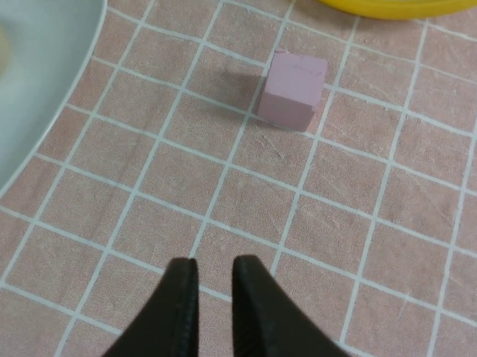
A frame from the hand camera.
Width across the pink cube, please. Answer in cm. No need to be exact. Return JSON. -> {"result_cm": 3}
